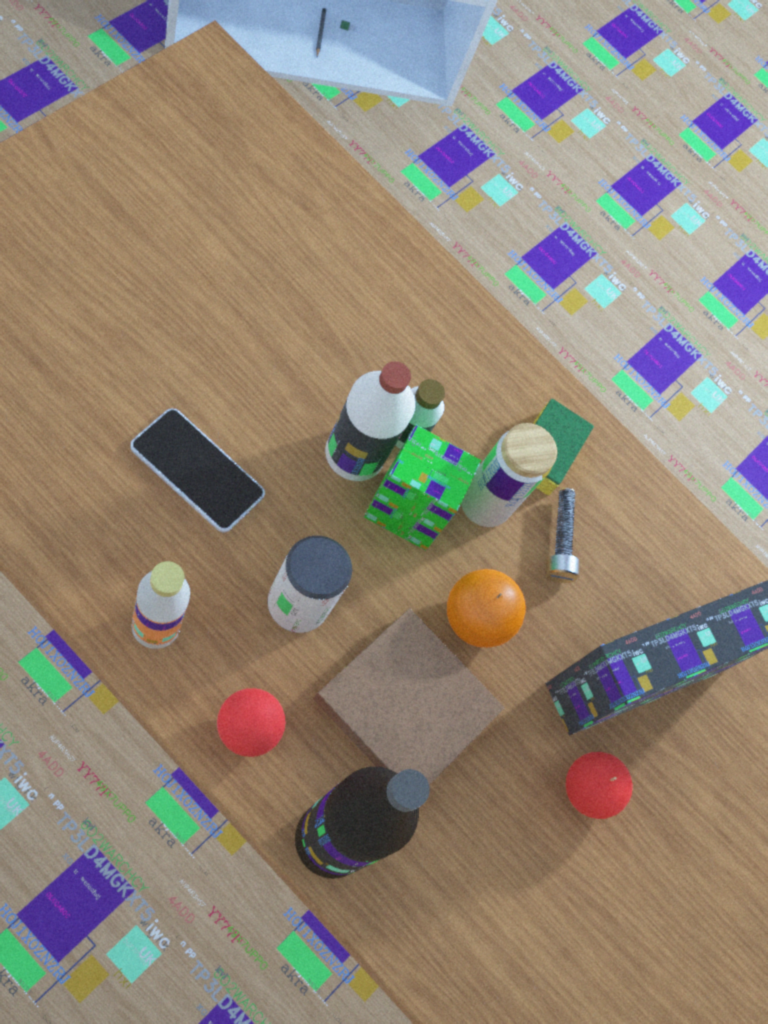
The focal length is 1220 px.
Euclidean distance the box at (662, 659) to the phone at (197, 470):
0.52m
the box at (662, 659) range from camera:
1.20m
depth of the phone at (197, 470):
1.31m
camera proximity point (318, 822) vs the jar at (509, 474):
point (318, 822)
farther from lens, point (471, 867) or point (20, 1009):
point (20, 1009)
